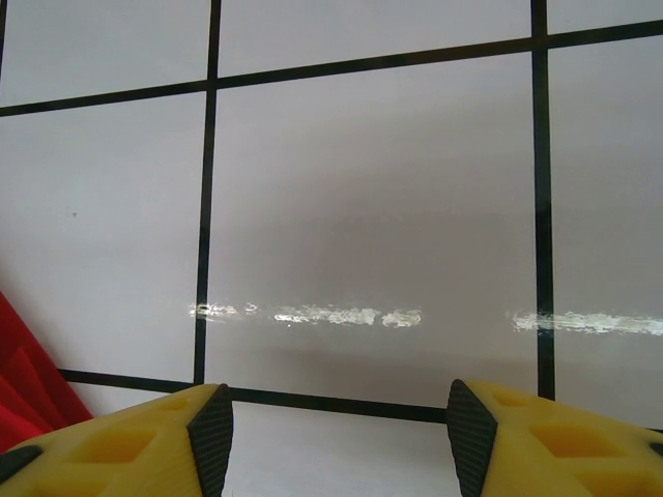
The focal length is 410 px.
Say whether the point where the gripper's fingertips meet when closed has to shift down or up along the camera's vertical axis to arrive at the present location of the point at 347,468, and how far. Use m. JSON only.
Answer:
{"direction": "down", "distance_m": 0.026}

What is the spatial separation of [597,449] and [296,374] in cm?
7.7

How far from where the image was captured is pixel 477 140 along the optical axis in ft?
0.37

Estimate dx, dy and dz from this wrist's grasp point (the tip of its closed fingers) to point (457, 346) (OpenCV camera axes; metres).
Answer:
(0.032, -0.009, 0.016)

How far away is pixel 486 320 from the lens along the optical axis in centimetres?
10.8

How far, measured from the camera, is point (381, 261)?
116mm

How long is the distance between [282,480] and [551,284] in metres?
0.09

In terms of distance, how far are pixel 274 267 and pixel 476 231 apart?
0.06 metres

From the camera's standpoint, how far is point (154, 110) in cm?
14.2

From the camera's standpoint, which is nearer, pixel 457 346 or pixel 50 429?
pixel 457 346

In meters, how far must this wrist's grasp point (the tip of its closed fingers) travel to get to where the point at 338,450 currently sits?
0.03

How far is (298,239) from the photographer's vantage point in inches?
4.86

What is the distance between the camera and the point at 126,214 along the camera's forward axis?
142 mm

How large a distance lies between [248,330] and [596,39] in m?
0.12

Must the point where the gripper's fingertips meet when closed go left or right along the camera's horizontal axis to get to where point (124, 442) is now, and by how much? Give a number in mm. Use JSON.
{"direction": "left", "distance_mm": 38}

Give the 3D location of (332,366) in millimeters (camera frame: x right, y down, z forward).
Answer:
(0, 33, 118)

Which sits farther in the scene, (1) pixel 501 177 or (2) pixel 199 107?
(2) pixel 199 107

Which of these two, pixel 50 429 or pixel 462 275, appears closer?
pixel 462 275

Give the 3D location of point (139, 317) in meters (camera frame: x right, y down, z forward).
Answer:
(-0.065, 0.022, 0.137)

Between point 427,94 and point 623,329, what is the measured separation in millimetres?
79

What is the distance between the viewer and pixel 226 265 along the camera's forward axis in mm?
130

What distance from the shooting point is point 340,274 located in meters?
0.12

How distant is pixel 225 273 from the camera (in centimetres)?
13.0

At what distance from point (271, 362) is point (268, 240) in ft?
0.12

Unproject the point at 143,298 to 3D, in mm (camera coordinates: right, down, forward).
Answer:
(-63, 15, 137)
